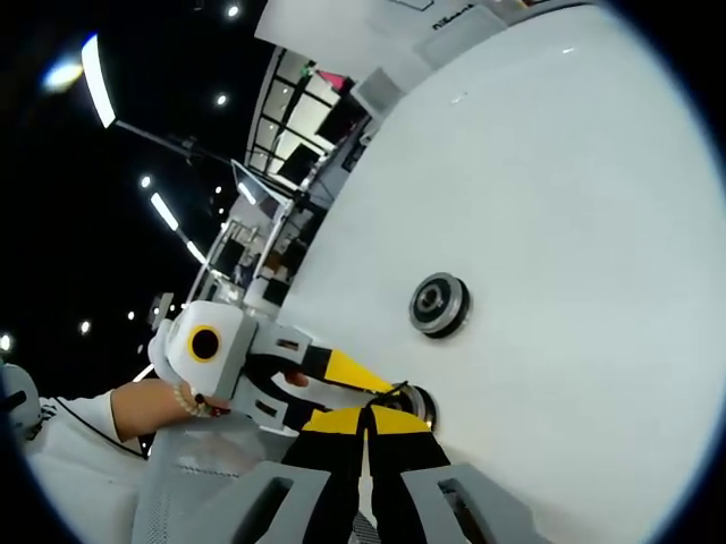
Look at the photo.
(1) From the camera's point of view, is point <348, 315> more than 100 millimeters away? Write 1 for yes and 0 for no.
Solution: 1
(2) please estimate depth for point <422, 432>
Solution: 75 millimeters
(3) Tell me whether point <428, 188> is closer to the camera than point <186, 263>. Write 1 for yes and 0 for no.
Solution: 1
